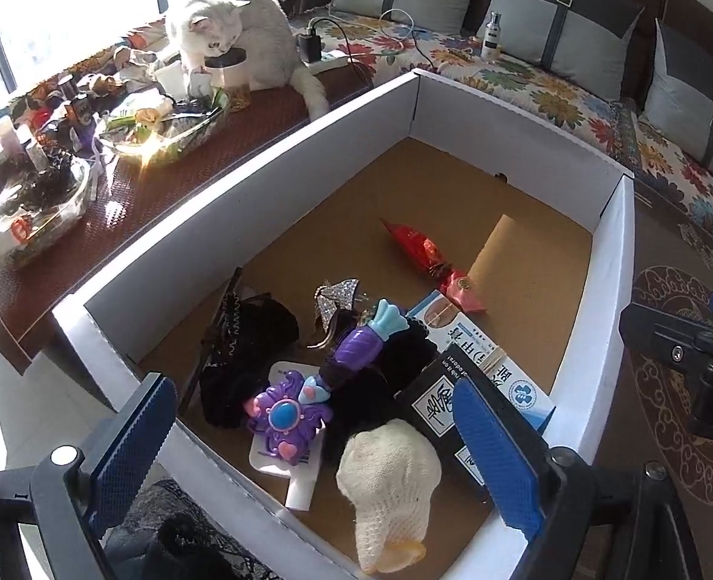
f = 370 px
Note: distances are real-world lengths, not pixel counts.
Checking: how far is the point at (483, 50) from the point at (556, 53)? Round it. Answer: 29 centimetres.
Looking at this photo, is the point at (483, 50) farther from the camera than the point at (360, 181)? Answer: Yes.
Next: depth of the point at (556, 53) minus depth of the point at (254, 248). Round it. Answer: 60 centimetres.
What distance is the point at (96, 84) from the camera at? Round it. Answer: 65 centimetres.
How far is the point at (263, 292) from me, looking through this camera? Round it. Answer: 31 centimetres.
